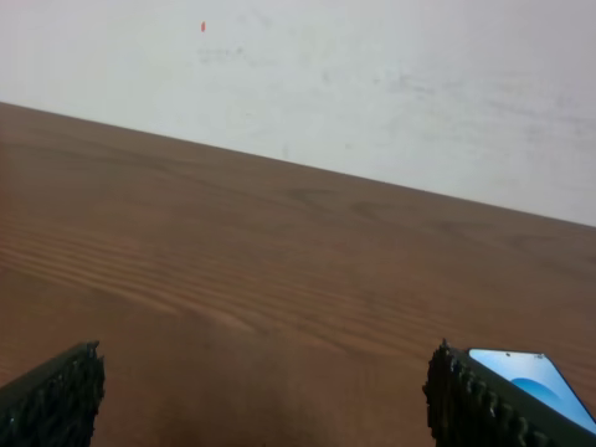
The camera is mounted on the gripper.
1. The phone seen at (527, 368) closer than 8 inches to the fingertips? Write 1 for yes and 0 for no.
0
